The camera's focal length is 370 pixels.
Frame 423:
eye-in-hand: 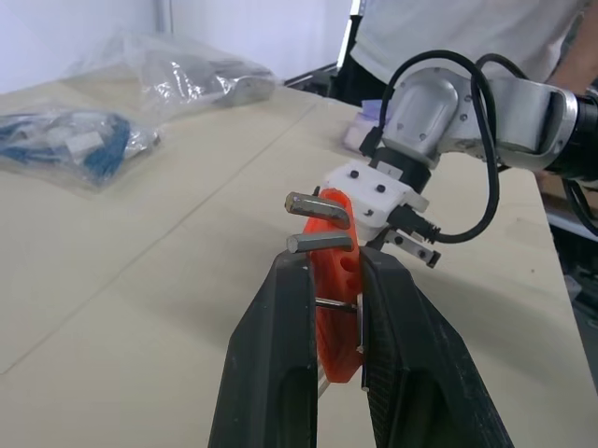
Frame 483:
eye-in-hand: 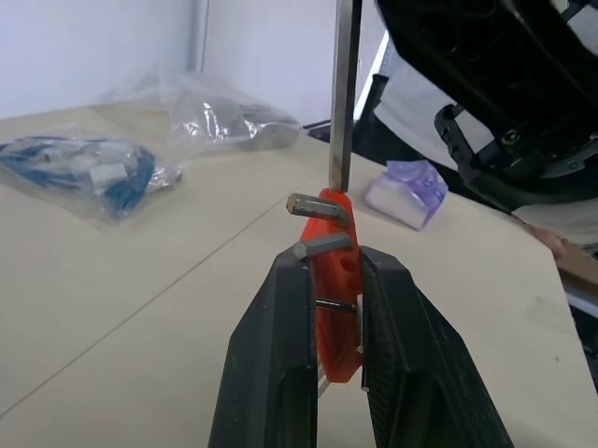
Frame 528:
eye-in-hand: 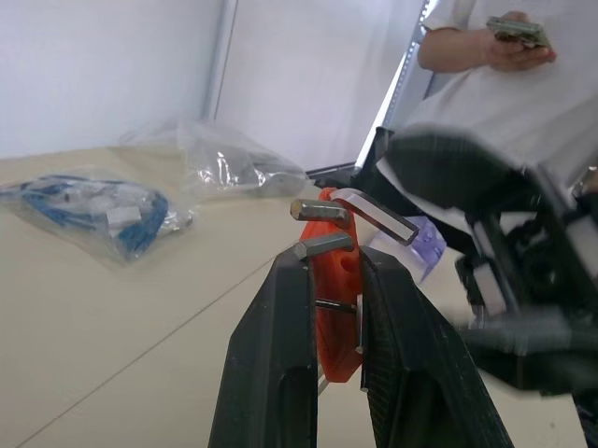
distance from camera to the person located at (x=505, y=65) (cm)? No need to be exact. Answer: Close to 69 cm.
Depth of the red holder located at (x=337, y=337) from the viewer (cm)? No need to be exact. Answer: Roughly 9 cm from the viewpoint.
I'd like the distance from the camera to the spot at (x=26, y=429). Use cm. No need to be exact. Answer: Roughly 23 cm.
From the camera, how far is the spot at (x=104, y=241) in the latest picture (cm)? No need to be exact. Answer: That's 42 cm.
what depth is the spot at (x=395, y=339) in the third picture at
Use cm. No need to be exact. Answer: Roughly 6 cm.
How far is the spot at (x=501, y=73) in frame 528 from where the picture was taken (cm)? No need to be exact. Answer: It's 73 cm away.
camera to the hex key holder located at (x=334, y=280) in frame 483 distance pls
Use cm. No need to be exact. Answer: Around 9 cm.
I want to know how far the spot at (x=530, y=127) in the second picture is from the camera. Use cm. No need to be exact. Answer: It's roughly 10 cm from the lens.
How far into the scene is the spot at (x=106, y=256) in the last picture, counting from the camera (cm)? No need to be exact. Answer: 40 cm.
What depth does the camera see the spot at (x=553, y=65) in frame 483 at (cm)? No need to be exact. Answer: Depth: 8 cm.
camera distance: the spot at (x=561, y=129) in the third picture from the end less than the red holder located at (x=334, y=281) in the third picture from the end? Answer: Nope
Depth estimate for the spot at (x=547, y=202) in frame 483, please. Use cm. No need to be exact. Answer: Roughly 12 cm from the viewpoint.
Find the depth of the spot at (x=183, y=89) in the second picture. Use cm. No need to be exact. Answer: Roughly 58 cm.
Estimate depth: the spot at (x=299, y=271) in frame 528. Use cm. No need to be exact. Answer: About 8 cm.
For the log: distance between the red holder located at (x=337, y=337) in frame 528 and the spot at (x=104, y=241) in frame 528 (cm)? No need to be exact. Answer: About 40 cm apart.
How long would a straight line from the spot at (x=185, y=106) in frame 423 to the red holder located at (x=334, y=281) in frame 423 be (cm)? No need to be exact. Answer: Around 57 cm.
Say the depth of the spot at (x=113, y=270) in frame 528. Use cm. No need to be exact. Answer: I'd estimate 38 cm.
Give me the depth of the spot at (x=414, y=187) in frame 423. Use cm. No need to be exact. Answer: About 28 cm from the camera.
